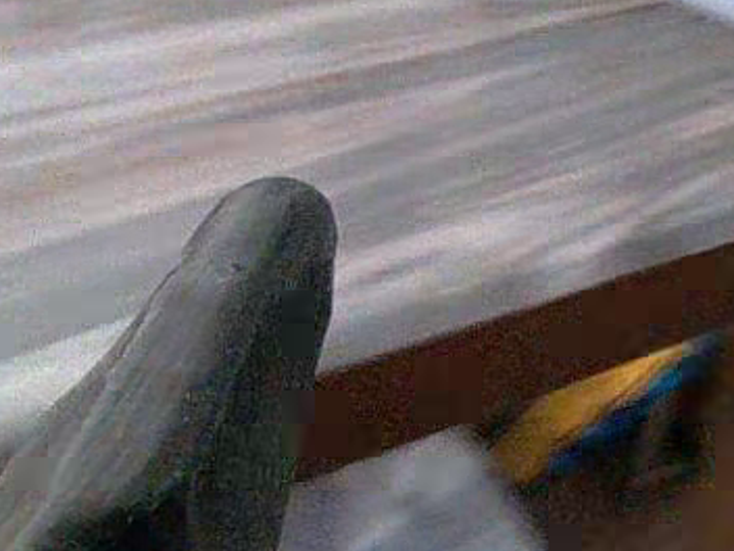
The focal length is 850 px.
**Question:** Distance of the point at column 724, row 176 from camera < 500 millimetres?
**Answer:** Yes.

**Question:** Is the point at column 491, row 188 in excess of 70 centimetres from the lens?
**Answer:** No.

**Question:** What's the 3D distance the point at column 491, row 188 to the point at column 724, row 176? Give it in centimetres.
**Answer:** 10.0 centimetres.

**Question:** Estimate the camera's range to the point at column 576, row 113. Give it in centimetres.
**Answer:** 39.3 centimetres.

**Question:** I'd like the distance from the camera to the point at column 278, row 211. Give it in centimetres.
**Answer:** 9.8 centimetres.

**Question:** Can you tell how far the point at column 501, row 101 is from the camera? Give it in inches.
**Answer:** 16.0 inches.

